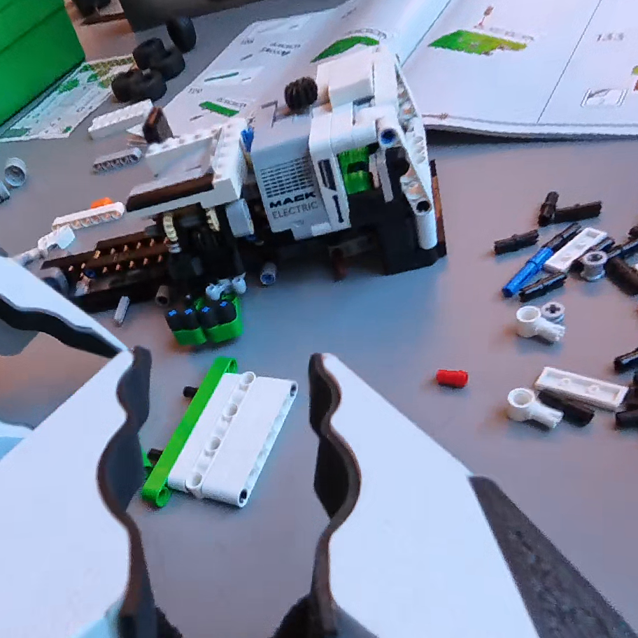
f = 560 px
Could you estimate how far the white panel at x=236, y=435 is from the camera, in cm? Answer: 20.6 centimetres
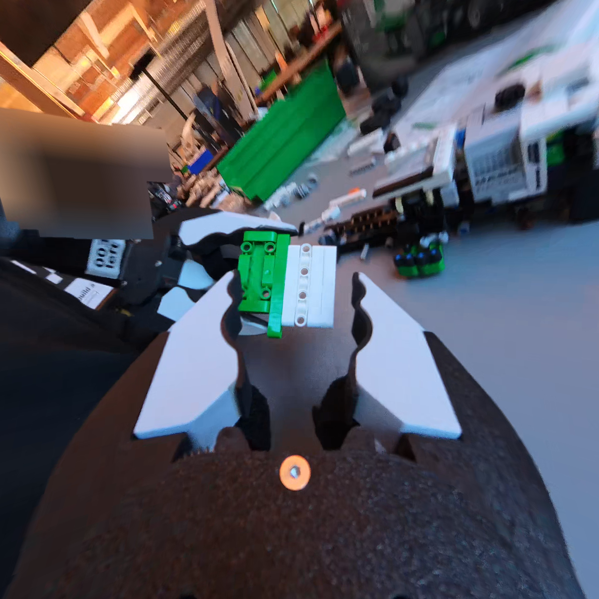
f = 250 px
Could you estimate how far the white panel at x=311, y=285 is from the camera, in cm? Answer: 15.8 centimetres
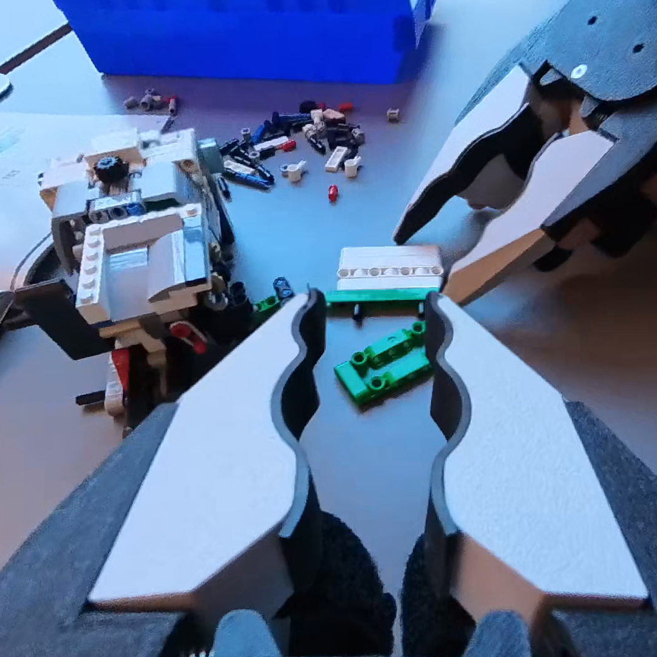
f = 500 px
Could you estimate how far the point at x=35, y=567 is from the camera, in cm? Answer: 6.9 centimetres
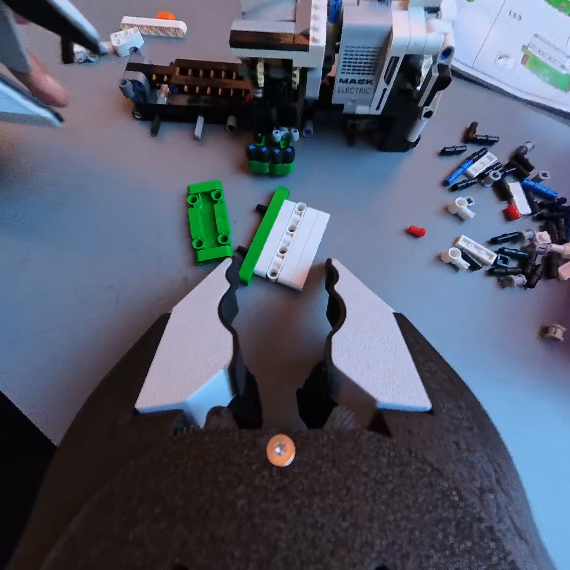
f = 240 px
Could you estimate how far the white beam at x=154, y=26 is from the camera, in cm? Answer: 20.0 centimetres
